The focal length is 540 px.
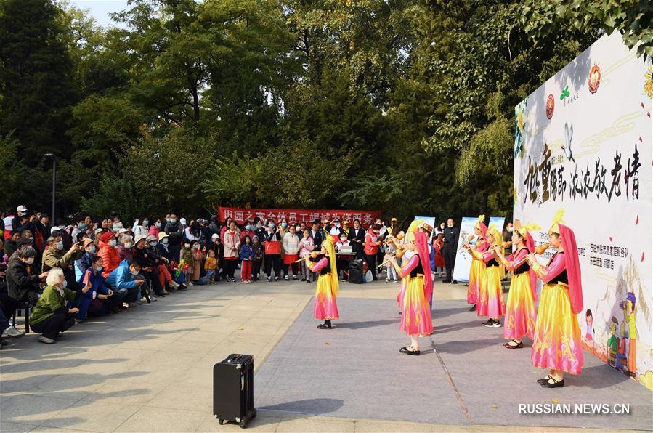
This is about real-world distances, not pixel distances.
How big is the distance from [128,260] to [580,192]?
9059 mm

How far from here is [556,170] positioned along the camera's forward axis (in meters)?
10.0

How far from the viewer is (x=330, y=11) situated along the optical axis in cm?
2919

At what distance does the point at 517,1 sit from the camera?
1258 cm

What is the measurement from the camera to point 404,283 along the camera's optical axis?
338 inches

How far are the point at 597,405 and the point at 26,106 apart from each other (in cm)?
3455

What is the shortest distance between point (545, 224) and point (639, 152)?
353 centimetres

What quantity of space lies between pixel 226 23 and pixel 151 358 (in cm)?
2792

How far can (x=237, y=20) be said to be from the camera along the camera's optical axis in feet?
113

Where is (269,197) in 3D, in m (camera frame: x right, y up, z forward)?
(-2.39, 0.77, 22.62)

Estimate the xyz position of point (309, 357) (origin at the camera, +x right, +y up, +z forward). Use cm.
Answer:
(-26, -210, 809)

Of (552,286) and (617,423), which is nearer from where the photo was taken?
(617,423)

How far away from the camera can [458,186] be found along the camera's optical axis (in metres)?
22.3

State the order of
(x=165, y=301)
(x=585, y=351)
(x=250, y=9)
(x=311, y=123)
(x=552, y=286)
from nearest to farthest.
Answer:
(x=552, y=286) < (x=585, y=351) < (x=165, y=301) < (x=311, y=123) < (x=250, y=9)

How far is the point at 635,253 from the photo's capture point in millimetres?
7074

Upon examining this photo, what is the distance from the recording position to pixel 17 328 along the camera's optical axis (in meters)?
9.36

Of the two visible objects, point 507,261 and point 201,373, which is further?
point 507,261

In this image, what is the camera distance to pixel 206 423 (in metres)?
5.53

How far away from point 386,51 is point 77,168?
18504 mm

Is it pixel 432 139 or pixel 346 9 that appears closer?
pixel 432 139

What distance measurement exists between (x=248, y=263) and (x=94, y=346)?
7895mm

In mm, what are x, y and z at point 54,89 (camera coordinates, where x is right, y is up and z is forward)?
(-16678, 7761, 33312)

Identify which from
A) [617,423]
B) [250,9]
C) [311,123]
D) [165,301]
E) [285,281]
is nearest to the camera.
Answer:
[617,423]
